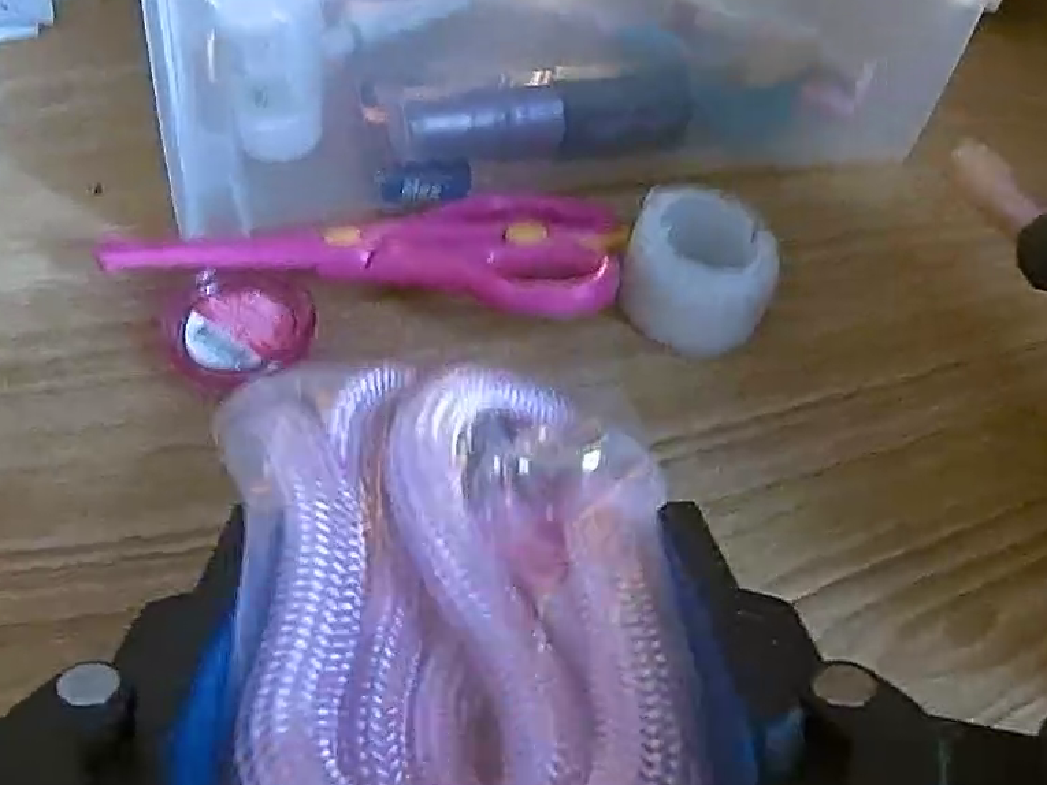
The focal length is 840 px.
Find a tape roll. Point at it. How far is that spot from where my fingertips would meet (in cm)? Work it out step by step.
Where the fingertips would meet: pixel (467, 532), depth ≈ 13.1 cm
Tape roll: pixel (701, 270), depth ≈ 18.8 cm
Forward = object depth − fingertip depth = 18.8 − 13.1 = 5.7 cm
Right of the fingertips ≈ 5.4 cm
Down from the fingertips ≈ -4.5 cm
Distance = √(forward² + right² + down²) = √(5.7² + 5.4² + (-4.5)²) = 9.0 cm
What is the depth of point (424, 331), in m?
0.20
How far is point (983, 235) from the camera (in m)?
0.25
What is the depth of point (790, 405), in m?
0.20
